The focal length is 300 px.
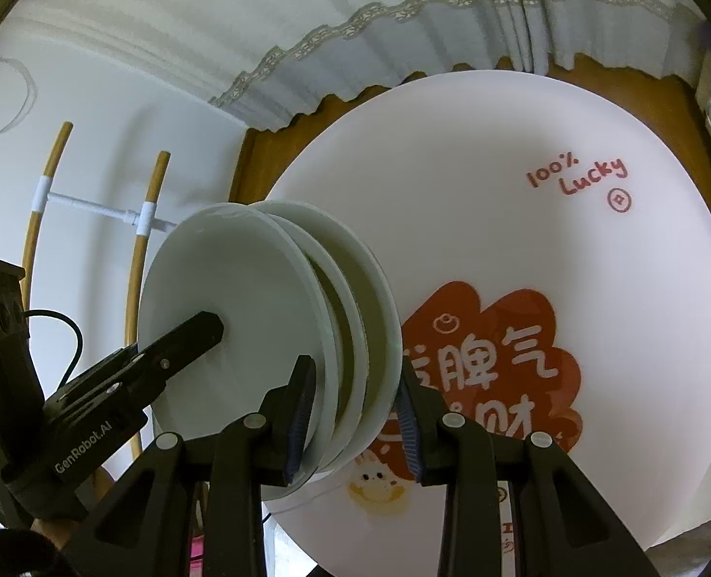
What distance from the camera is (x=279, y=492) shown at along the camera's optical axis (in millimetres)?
83

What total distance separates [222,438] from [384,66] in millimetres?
1319

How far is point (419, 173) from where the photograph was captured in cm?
23.9

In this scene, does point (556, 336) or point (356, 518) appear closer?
point (556, 336)

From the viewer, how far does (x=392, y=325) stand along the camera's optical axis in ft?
0.34

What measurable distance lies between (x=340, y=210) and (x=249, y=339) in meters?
0.18

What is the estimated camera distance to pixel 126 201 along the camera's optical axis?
1054mm

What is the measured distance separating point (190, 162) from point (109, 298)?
0.82 metres

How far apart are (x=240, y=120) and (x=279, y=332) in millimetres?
1714

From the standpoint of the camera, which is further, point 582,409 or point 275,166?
point 275,166

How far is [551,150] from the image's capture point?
177 mm

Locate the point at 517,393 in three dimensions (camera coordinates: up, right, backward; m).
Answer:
(-0.075, 0.116, -0.180)

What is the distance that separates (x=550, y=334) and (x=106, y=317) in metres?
1.52

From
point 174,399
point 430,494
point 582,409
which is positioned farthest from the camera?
point 430,494

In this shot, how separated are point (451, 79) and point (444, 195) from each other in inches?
4.96

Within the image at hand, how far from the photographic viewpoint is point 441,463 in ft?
0.21

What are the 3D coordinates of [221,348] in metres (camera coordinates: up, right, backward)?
(-0.032, -0.070, -0.144)

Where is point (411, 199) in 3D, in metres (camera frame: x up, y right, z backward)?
(0.076, 0.048, -0.242)

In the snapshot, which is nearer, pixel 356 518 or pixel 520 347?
pixel 520 347

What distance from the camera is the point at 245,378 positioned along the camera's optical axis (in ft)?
0.46

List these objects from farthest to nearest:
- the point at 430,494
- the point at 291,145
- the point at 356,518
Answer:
the point at 291,145
the point at 356,518
the point at 430,494

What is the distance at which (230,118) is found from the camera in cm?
145.8

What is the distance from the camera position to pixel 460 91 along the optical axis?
0.22 m
